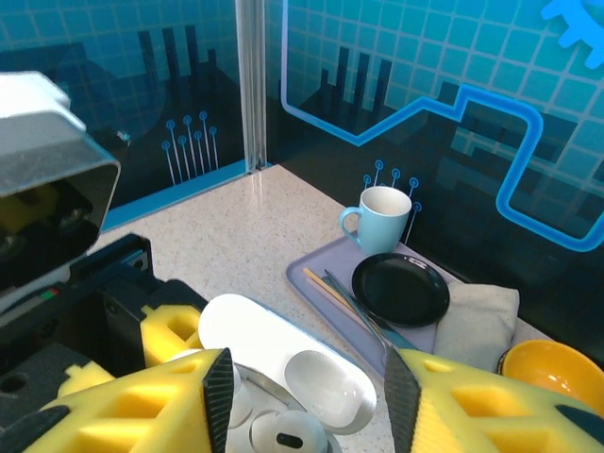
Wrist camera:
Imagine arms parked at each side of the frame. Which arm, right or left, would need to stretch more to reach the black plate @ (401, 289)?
left
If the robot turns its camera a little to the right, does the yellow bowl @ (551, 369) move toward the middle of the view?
yes
